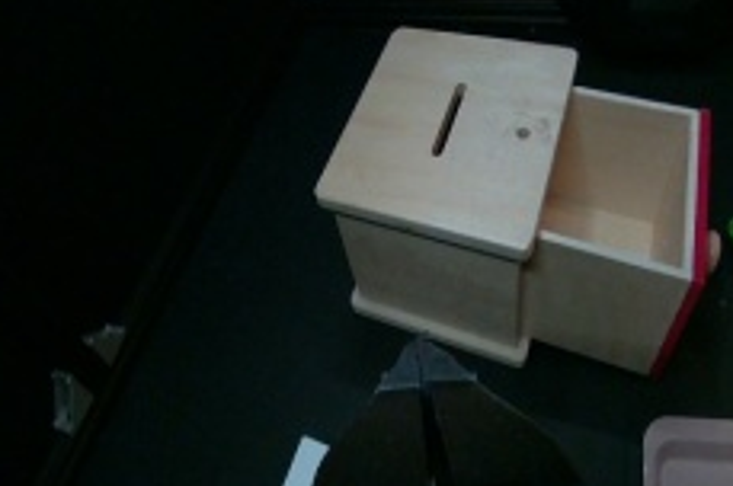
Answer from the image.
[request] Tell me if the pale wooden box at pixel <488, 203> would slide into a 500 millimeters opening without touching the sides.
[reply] Yes.
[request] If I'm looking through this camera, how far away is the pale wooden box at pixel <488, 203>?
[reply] Approximately 31.3 centimeters.
